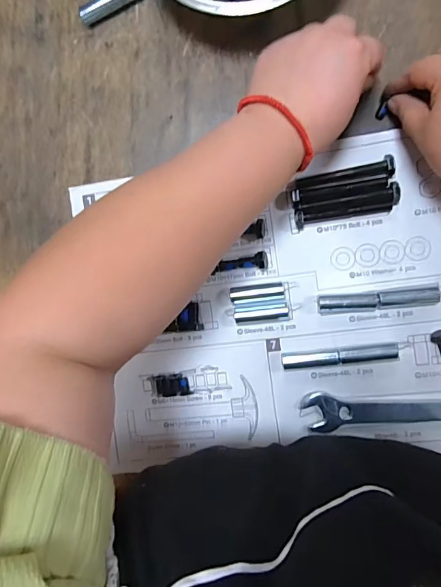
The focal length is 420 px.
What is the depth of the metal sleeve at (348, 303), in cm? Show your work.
Endpoints: (317, 305), (379, 300)
True span: about 5.4 cm
Apparent span = sqrt((379 - 317)^2 + (305 - 300)^2) = 62 px
Distance from the camera = focal length * true span / apparent span = 420 * 5.4 / 62 = 36.6 cm
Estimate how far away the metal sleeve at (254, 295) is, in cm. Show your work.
Endpoints: (229, 297), (285, 289)
True span: about 5.0 cm
Apparent span = sqrt((285 - 229)^2 + (297 - 289)^2) = 57 px
Distance from the camera = focal length * true span / apparent span = 420 * 5.0 / 57 = 36.8 cm
